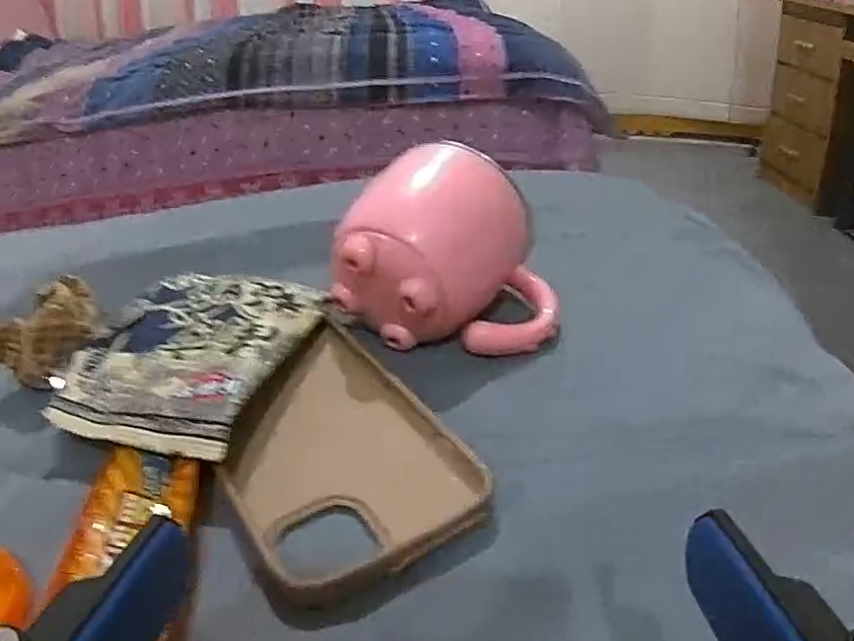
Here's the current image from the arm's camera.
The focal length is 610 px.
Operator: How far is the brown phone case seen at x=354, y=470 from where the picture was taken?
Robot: 20.4 centimeters
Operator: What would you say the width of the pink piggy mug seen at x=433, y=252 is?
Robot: 9.0 centimeters
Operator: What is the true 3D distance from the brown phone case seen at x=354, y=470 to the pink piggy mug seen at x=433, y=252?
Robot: 9.1 centimeters
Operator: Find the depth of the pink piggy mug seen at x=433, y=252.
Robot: 24.0 centimeters
